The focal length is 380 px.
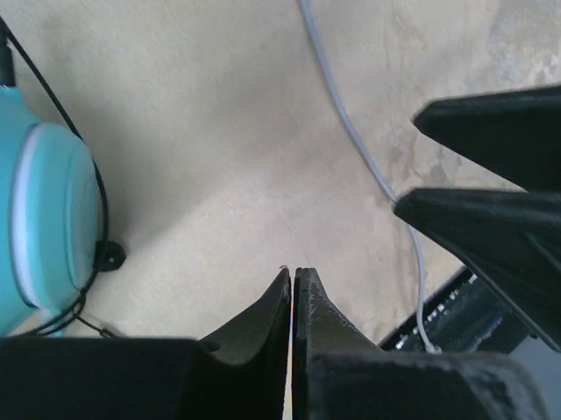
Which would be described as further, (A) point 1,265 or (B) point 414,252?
(B) point 414,252

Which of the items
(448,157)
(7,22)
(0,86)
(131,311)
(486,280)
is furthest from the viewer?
(448,157)

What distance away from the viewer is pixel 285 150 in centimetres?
22.4

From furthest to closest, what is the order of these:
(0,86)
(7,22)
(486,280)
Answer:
(7,22), (0,86), (486,280)

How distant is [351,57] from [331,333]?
18.8cm

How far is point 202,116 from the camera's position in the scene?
0.666 feet

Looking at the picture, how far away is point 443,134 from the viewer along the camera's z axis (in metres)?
0.13

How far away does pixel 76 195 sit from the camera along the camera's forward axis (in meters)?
0.14

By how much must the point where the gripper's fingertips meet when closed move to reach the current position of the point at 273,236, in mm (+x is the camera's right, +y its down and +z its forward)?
(-12, -10, 87)

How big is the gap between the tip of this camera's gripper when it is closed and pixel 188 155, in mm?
98

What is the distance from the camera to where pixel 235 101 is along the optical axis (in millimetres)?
207

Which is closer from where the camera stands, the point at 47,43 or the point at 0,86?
the point at 0,86

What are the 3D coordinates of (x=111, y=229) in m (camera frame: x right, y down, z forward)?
(-0.085, 0.010, 0.201)

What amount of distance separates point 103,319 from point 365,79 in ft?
0.67

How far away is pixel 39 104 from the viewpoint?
0.18m

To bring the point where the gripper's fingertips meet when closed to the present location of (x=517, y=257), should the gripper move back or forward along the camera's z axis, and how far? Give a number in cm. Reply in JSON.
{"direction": "back", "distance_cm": 3.9}

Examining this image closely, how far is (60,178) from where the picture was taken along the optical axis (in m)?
0.13

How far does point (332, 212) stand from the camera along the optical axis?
0.805 ft

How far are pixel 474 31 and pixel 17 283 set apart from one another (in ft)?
0.96

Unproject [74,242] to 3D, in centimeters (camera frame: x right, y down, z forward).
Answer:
(-7.3, 1.2, 14.3)

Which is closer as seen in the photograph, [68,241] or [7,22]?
[68,241]

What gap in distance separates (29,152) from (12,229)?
2.5cm

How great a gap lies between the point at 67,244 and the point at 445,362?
0.14 meters

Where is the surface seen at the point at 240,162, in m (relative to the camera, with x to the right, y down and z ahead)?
(-0.022, -0.027, 0.216)

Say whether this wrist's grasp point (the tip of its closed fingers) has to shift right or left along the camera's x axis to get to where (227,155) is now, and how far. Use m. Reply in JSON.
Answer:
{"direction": "left", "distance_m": 0.037}

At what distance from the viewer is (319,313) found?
9.5cm

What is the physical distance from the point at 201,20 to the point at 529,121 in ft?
0.51
